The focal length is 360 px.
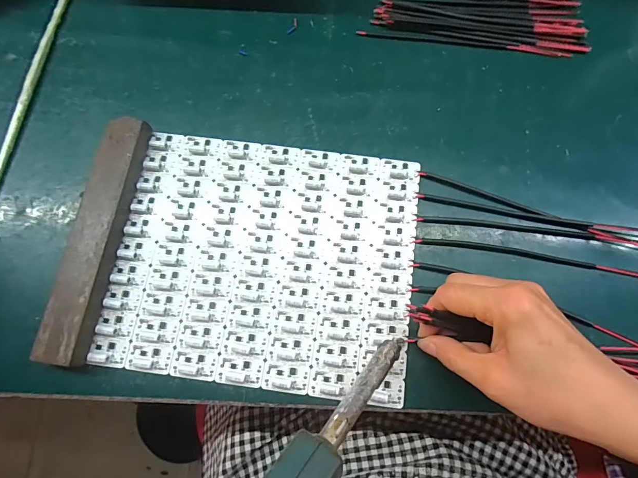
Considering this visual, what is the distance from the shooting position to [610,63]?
0.326 metres

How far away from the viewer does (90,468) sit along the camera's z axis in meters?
0.878

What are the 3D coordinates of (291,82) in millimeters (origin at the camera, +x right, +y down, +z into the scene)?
(-26, -148, 340)

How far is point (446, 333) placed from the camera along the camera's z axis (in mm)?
256

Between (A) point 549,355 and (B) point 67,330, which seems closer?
(A) point 549,355

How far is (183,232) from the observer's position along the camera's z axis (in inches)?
11.81

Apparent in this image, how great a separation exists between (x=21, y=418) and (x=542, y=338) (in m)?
1.159

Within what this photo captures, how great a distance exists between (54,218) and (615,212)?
1.535 feet

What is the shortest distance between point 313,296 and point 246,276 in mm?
56

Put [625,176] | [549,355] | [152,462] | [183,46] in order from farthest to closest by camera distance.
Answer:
[152,462] → [183,46] → [625,176] → [549,355]

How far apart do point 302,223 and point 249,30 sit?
0.208 meters

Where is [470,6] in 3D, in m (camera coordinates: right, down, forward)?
(0.150, -0.229, 0.348)

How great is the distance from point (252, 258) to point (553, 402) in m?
0.220

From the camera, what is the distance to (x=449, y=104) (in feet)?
1.067

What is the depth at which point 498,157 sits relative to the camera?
1.016 ft

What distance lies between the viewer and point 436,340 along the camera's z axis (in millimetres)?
251

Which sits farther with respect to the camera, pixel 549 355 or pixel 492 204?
pixel 492 204

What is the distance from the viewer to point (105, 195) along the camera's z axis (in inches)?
11.65

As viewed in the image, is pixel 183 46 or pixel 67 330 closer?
pixel 67 330

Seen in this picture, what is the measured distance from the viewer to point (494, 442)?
32.2cm

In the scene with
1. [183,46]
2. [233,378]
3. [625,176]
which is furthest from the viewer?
[183,46]

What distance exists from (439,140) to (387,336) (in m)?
0.178

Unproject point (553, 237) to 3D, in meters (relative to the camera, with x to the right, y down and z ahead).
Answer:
(0.193, -0.001, 0.287)
